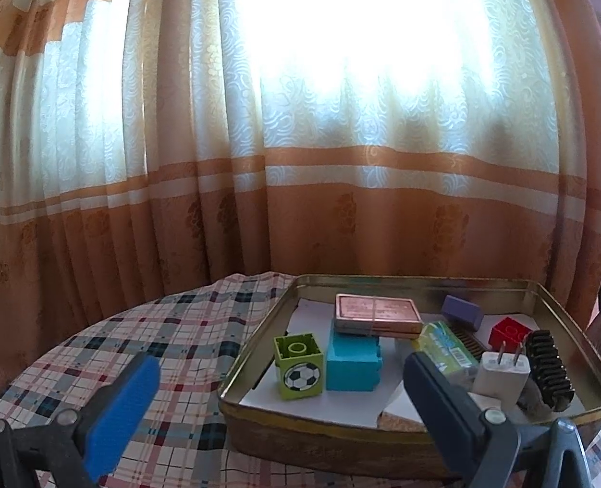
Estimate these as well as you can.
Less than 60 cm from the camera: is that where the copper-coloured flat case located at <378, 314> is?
Yes.

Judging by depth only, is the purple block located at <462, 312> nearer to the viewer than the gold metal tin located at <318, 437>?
No.

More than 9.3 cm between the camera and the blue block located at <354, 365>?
Yes.

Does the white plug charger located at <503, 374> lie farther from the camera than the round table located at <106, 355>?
No.

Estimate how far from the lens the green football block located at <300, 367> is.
It's 19.4 cm away.

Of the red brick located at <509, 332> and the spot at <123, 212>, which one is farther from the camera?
The spot at <123, 212>.

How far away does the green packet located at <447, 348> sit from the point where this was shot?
20.9 cm from the camera.

